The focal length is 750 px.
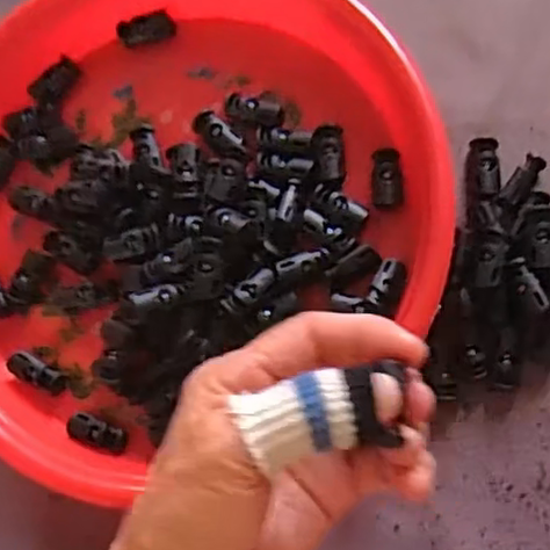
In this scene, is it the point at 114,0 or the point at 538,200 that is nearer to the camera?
the point at 538,200

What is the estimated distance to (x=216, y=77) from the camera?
396 millimetres

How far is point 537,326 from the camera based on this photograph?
0.32 meters

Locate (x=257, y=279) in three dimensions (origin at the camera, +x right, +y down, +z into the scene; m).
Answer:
(-0.007, 0.003, 0.341)

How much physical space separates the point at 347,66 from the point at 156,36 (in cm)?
10.2

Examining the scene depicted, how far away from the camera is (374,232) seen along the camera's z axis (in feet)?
1.16

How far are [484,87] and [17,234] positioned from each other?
0.809ft

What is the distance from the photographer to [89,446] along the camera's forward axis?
0.36 m

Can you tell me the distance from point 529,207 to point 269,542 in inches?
7.37

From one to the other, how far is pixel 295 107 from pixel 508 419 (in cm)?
18.0

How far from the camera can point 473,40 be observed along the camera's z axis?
14.21 inches

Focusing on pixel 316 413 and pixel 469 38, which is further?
pixel 469 38

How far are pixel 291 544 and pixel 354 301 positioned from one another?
0.12 metres

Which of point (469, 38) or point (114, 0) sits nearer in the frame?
point (469, 38)

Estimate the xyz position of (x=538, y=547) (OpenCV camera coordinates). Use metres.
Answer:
(0.116, 0.119, 0.304)

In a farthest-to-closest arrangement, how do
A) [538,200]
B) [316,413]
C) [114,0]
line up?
[114,0] > [538,200] > [316,413]

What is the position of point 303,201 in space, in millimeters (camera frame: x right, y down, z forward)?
(15, -33, 355)

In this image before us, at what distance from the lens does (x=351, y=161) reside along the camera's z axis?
0.37 m

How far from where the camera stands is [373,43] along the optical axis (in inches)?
13.86

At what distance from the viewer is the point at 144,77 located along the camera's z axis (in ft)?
1.32

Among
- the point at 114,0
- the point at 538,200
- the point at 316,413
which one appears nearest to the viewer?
the point at 316,413

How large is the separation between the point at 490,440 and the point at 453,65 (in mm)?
176

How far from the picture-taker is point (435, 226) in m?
0.32
